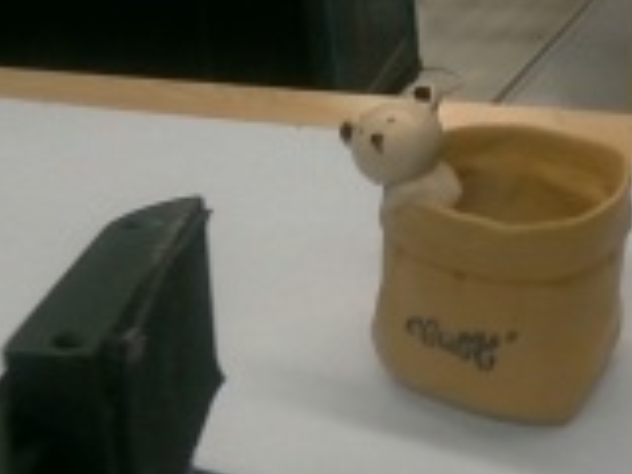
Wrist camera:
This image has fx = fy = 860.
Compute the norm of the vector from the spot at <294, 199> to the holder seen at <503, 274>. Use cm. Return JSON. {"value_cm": 20.6}
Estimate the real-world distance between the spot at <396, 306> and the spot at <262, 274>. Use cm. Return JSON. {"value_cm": 11.3}
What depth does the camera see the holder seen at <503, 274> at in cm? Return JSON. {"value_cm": 24.4}
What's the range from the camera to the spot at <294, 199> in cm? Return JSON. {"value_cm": 43.8}
